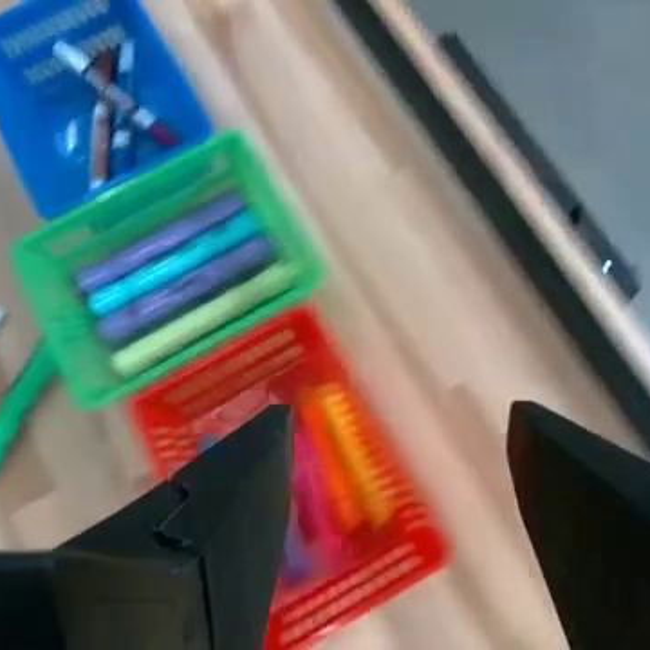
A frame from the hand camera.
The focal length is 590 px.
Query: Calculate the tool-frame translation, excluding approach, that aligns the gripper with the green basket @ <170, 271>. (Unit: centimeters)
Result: left by 12.4 centimeters, down by 4.1 centimeters
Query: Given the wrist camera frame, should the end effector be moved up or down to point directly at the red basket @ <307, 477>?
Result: down
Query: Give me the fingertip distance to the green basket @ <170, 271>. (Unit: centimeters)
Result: 28.9 centimeters
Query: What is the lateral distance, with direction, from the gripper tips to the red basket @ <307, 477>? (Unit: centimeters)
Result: left by 3.6 centimeters
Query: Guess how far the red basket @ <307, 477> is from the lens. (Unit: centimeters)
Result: 33.8 centimeters
